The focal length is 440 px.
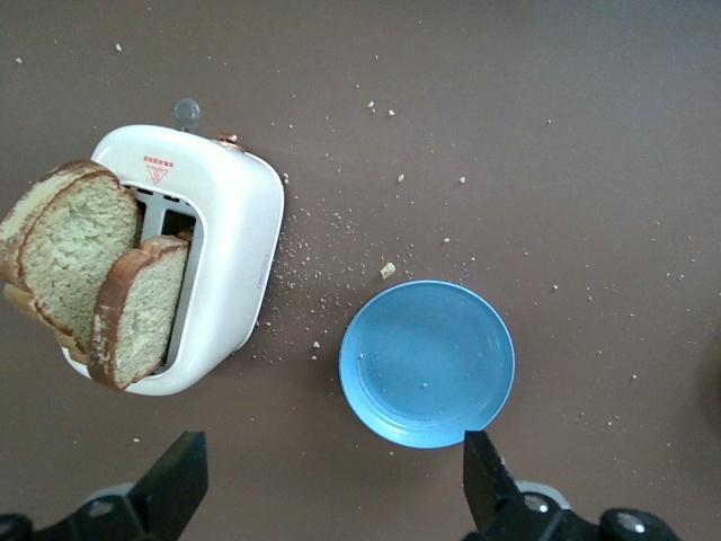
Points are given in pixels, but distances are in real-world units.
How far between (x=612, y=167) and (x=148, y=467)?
656 mm

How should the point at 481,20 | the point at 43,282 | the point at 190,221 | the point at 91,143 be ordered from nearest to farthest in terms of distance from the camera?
the point at 43,282, the point at 190,221, the point at 481,20, the point at 91,143

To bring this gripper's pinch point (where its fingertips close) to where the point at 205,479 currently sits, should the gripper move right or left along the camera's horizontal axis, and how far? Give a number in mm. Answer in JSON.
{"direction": "left", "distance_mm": 46}

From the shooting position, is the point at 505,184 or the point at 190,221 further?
the point at 505,184

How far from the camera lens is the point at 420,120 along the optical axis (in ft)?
1.562

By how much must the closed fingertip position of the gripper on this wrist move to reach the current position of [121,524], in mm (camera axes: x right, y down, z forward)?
(-44, -7, -68)

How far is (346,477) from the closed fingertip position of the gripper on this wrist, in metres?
0.418

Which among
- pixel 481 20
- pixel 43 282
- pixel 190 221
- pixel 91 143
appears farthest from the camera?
pixel 91 143

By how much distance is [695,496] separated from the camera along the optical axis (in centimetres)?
52.2

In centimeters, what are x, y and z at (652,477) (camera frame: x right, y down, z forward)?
(34.7, 24.3, 52.1)

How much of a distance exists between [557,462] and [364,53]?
0.524 metres

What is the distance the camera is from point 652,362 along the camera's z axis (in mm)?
502

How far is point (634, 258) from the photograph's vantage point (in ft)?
1.596

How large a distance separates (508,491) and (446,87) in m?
0.445

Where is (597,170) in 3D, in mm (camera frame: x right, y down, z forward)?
(255, -115, 475)

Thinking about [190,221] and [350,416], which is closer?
[190,221]

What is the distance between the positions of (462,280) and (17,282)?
399 millimetres

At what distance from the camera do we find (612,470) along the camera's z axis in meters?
0.522

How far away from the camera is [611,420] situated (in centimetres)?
51.4

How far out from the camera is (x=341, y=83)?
0.474m

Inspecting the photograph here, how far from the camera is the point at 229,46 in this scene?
0.474 m

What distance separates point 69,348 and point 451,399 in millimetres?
385

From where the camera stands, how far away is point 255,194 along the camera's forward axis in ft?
1.259

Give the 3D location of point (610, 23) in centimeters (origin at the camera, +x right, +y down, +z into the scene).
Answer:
(25.8, -26.5, 45.4)

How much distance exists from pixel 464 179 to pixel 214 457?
450mm

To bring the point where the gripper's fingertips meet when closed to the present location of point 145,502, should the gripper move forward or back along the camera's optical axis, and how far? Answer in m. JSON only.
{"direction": "back", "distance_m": 0.052}

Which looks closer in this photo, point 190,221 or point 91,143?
point 190,221
